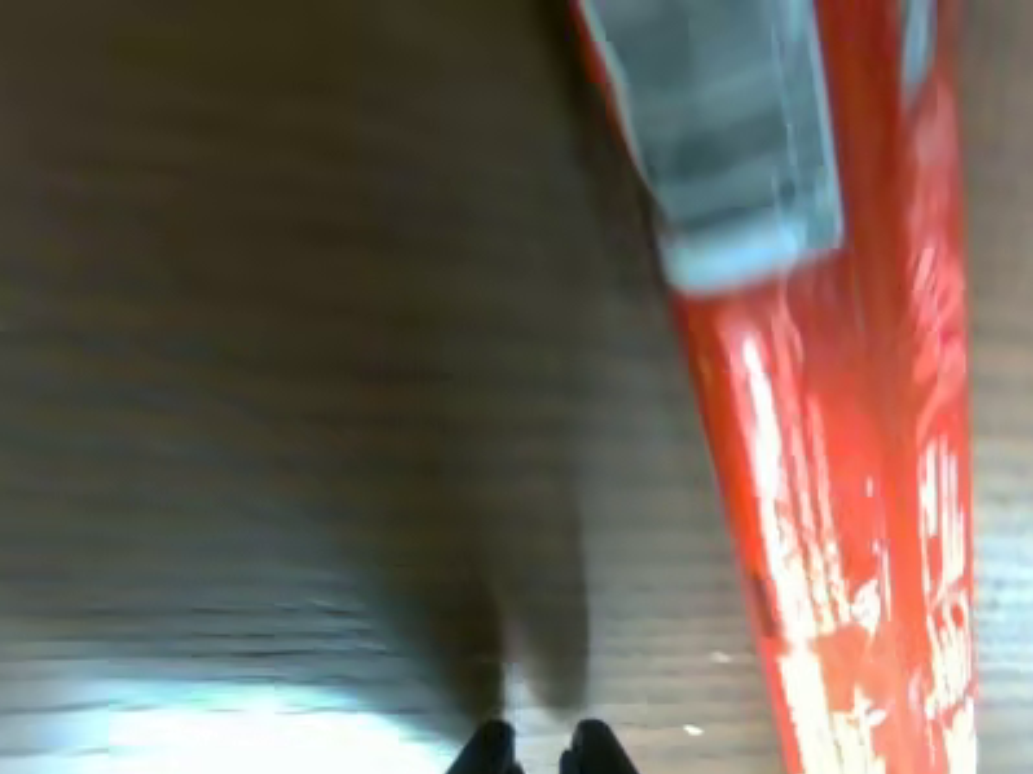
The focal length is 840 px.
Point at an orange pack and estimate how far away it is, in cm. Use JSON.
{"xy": [777, 99], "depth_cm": 6.2}
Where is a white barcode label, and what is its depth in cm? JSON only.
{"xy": [710, 60], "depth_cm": 6.0}
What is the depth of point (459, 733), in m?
0.097
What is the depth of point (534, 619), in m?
0.092
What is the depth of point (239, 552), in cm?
7.7
